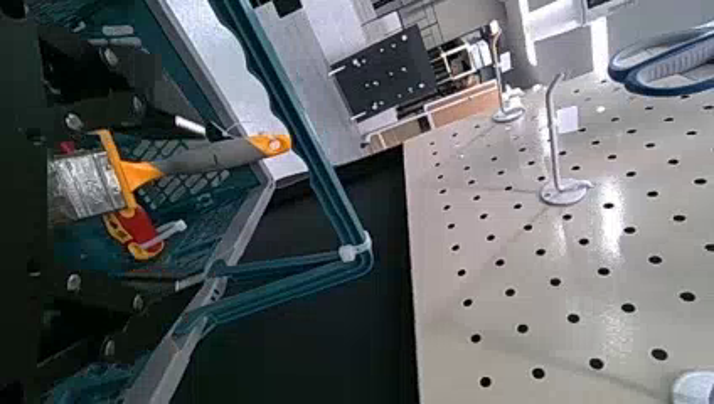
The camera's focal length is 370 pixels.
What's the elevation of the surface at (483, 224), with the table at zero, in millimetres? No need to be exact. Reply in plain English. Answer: Measured up from the table, the surface at (483, 224) is at 22 millimeters.
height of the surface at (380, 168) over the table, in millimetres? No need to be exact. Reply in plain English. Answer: Relative to the table, the height of the surface at (380, 168) is 0 millimeters.
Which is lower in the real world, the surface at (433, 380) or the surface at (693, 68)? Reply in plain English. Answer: Of the surface at (433, 380) and the surface at (693, 68), the surface at (433, 380) is lower.
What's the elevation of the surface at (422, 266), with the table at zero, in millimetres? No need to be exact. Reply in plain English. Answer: Measured up from the table, the surface at (422, 266) is at 21 millimeters.
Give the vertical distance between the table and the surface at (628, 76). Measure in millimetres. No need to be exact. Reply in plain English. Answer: Measured up from the table, the surface at (628, 76) is at 113 millimeters.
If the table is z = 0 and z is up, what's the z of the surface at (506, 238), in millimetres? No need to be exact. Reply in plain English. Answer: Relative to the table, the height of the surface at (506, 238) is 22 millimeters.
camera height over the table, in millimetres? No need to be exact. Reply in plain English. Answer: The camera is 228 millimeters above the table.
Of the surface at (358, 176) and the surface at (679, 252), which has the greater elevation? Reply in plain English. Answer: The one that's higher is the surface at (679, 252).
